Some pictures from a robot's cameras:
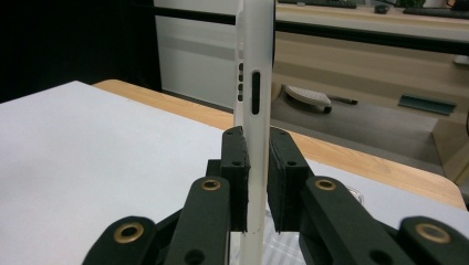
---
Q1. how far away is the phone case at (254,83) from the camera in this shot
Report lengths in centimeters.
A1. 7.7 centimetres

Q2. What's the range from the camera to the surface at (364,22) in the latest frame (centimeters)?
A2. 106.1 centimetres

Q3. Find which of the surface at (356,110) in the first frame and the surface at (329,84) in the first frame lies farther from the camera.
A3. The surface at (356,110) in the first frame

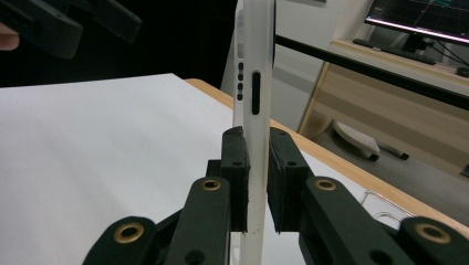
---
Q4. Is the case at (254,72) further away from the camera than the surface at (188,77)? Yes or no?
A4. No

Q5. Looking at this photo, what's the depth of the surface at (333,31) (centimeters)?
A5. 128.7 centimetres

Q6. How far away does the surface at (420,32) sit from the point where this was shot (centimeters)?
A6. 138.2 centimetres

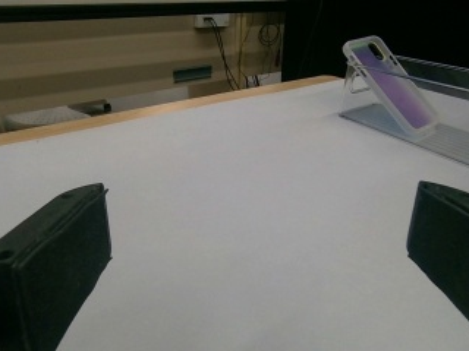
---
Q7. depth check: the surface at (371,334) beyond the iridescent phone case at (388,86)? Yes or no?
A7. No

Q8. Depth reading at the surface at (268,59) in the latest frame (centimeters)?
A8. 175.8 centimetres

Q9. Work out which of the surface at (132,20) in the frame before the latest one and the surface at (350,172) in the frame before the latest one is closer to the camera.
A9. The surface at (132,20) in the frame before the latest one

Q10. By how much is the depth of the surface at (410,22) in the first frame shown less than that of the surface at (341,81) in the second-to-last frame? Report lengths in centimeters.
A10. 36.2 centimetres

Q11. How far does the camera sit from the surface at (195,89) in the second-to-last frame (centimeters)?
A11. 62.1 centimetres

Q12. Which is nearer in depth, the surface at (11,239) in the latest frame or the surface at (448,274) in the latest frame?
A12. The surface at (11,239) in the latest frame

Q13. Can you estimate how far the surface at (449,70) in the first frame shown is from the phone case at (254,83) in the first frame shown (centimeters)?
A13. 135.2 centimetres

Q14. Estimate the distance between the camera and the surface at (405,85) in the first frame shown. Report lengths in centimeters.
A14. 114.2 centimetres

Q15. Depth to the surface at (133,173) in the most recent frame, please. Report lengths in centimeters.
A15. 30.3 centimetres

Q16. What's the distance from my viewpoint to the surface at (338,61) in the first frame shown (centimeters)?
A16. 123.4 centimetres

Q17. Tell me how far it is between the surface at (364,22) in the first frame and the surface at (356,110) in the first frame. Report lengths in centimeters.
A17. 96.2 centimetres

